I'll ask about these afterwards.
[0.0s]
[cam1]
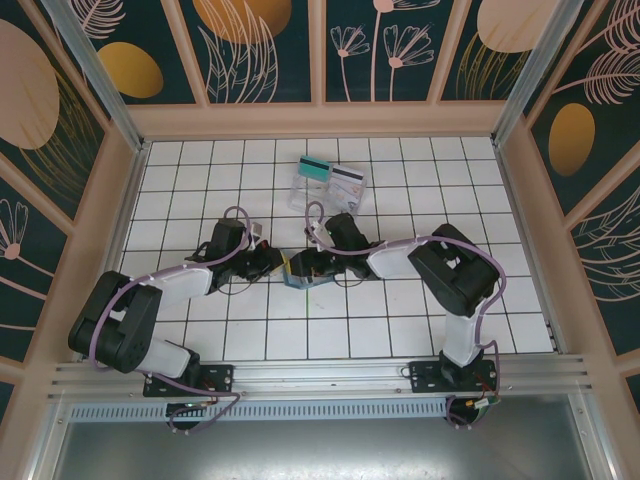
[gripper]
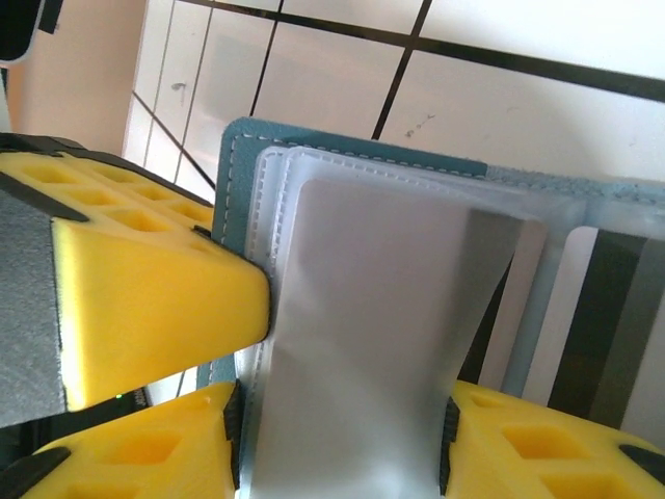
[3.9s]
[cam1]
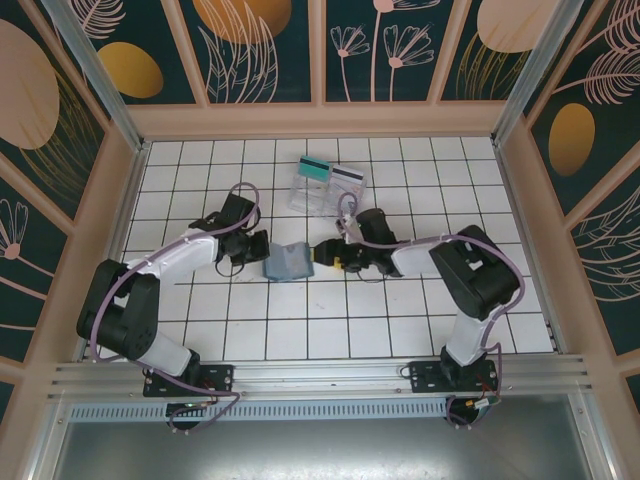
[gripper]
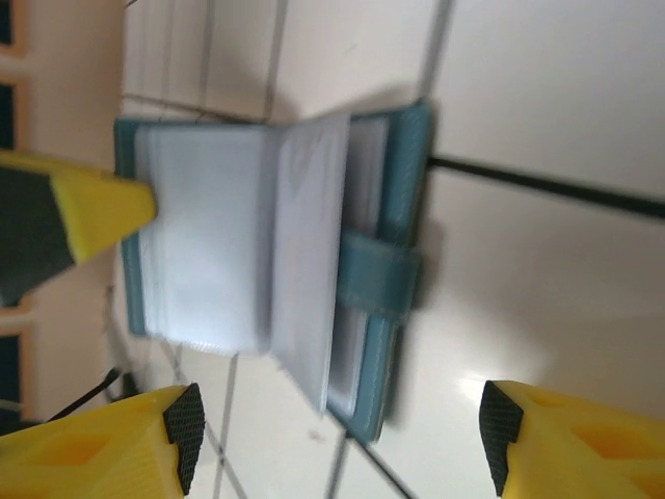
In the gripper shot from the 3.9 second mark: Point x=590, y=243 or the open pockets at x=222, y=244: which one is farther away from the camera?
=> open pockets at x=222, y=244
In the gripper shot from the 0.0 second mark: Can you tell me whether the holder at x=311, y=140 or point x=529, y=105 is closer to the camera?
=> holder at x=311, y=140
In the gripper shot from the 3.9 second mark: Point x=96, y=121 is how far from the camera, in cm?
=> 55.3
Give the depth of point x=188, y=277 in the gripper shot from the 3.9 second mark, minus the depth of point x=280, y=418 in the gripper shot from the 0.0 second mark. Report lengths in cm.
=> 10.0
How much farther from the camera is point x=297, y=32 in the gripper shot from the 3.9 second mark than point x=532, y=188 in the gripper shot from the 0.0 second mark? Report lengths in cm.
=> 9.2
